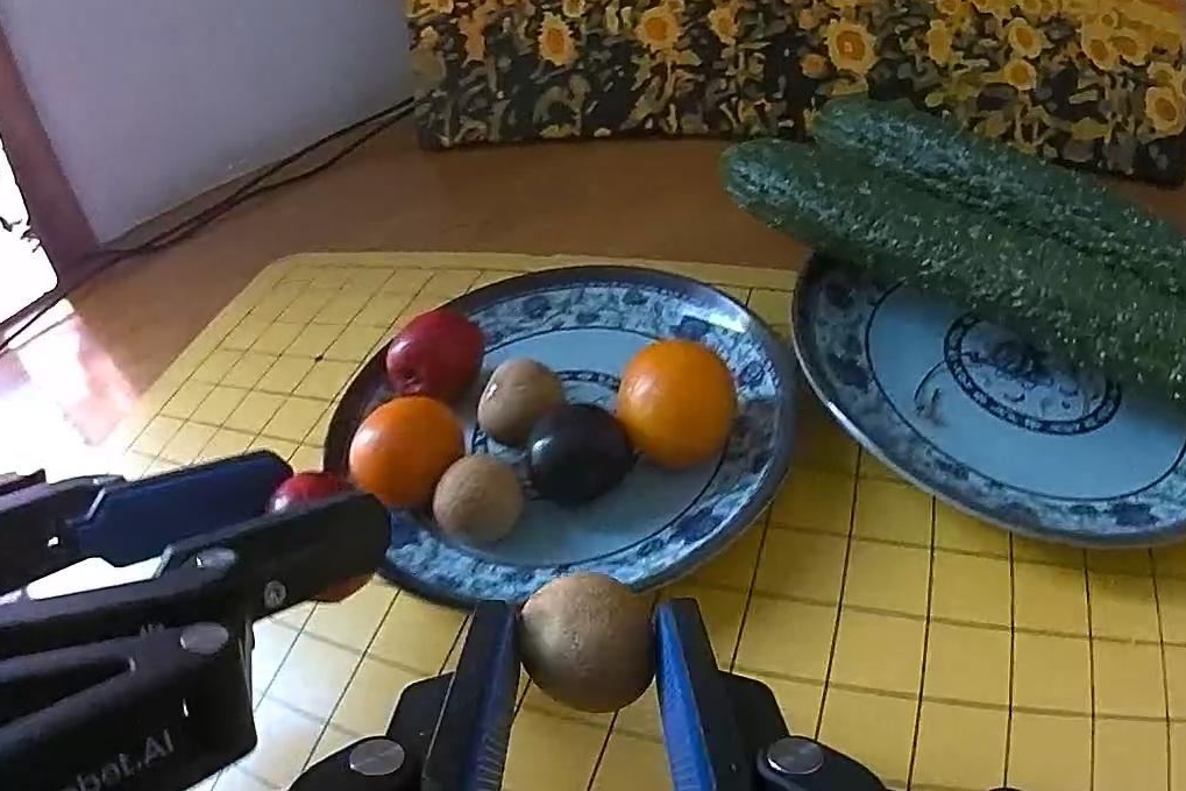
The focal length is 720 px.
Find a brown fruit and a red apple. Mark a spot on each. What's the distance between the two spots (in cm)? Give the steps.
Brown fruit: at (586, 629), depth ≈ 11.0 cm
Red apple: at (437, 355), depth ≈ 22.4 cm
Gap across the image ≈ 7.4 cm
Depth gap = 22.4 - 11.0 = 11.4 cm
Total distance = √(gap across the image² + depth gap²) = √(7.4² + 11.4²) = 13.6 cm
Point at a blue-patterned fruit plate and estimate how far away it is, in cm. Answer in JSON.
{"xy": [586, 319], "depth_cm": 26.2}
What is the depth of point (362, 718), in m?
0.169
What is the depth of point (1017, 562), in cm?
16.9
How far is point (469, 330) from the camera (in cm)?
23.1
